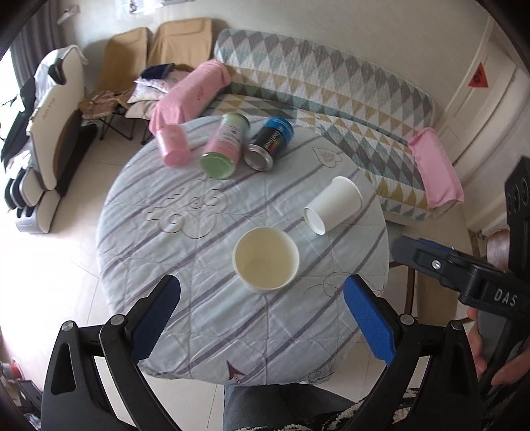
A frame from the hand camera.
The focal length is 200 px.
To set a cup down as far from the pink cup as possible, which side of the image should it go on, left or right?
right

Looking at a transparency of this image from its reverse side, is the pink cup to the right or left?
right

